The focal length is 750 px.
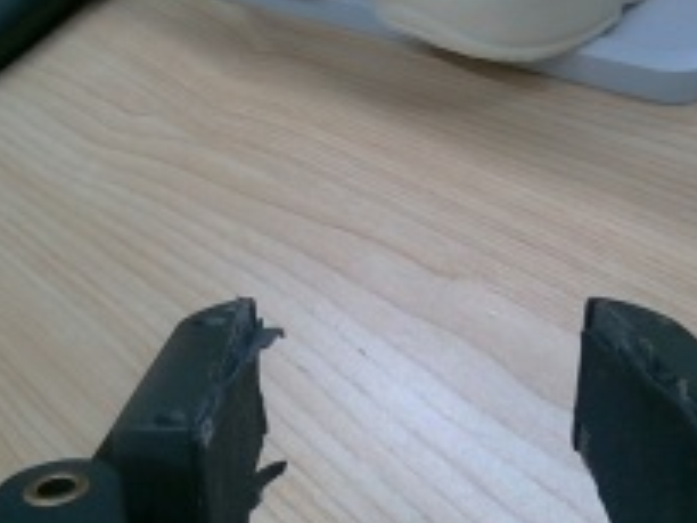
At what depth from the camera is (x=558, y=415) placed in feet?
0.591

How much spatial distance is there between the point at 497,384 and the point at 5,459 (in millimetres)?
147

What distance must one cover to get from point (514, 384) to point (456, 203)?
0.066 m

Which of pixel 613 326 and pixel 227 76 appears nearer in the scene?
pixel 613 326

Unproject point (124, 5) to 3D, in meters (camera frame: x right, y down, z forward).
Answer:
(-0.106, -0.121, 0.363)

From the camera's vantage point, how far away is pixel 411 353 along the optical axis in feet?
0.664

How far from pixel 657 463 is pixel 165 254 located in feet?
0.652

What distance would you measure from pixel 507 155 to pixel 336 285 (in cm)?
6.8

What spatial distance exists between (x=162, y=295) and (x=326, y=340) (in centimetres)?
6.2

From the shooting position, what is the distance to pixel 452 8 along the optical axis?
0.741 ft

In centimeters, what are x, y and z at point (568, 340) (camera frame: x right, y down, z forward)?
(5.7, 2.1, 19.2)

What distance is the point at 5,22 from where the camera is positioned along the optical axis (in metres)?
0.347

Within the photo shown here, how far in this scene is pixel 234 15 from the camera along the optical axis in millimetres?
331

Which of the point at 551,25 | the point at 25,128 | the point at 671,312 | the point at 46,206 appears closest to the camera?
the point at 671,312

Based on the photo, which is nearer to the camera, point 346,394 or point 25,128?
point 346,394

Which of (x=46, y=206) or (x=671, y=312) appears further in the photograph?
(x=46, y=206)

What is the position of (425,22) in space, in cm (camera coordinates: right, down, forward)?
(2.4, -7.3, 23.4)

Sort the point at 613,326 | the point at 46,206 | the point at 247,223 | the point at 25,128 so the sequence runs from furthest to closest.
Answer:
the point at 25,128 → the point at 46,206 → the point at 247,223 → the point at 613,326

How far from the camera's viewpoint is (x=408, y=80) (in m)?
0.272

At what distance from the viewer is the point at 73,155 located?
0.302m

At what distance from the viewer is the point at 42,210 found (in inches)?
11.29

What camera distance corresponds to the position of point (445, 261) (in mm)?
218

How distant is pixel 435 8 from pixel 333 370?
4.43 inches
